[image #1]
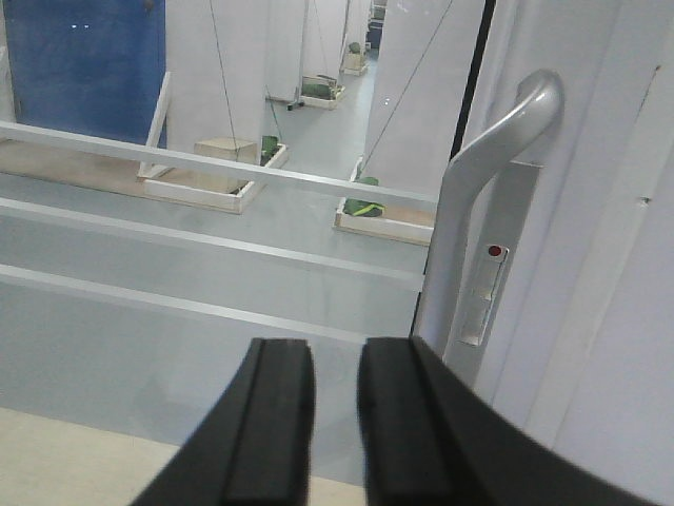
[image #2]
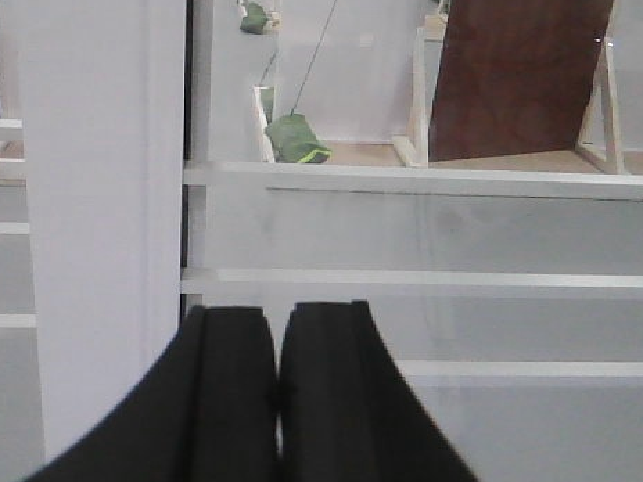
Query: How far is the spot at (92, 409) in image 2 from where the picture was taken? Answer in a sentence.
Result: The distance between the camera and the spot at (92, 409) in image 2 comes out to 39.4 cm.
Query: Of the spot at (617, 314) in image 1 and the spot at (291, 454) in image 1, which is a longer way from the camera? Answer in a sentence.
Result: Comparing how far the spot at (617, 314) in image 1 and the spot at (291, 454) in image 1 are from the camera, the farther is the spot at (617, 314) in image 1.
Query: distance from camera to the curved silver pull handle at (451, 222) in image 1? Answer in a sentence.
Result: The range from the camera to the curved silver pull handle at (451, 222) in image 1 is 32.4 cm.
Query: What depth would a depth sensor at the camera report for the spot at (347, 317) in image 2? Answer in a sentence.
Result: The estimated depth of the spot at (347, 317) in image 2 from the camera is 11.0 cm.
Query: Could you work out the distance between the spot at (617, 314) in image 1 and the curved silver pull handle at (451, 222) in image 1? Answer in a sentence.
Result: The Euclidean distance from the spot at (617, 314) in image 1 to the curved silver pull handle at (451, 222) in image 1 measures 15.7 cm.
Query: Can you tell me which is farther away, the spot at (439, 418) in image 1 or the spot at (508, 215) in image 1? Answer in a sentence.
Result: Depth comparison of the spot at (439, 418) in image 1 and the spot at (508, 215) in image 1: the farther is the spot at (508, 215) in image 1.
